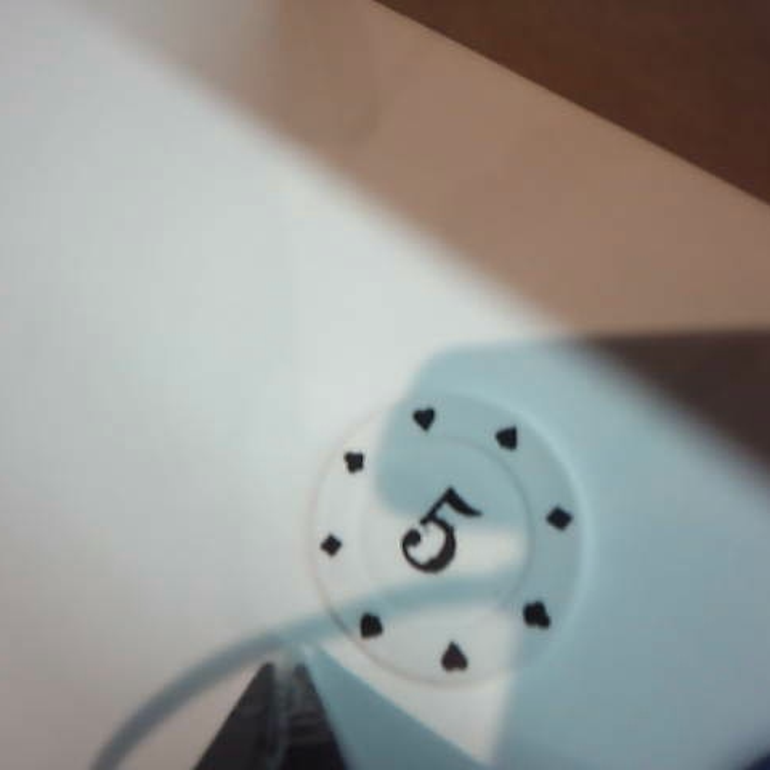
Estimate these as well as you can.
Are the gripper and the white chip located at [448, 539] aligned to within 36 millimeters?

yep

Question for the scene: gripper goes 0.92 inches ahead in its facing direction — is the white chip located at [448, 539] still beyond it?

nope

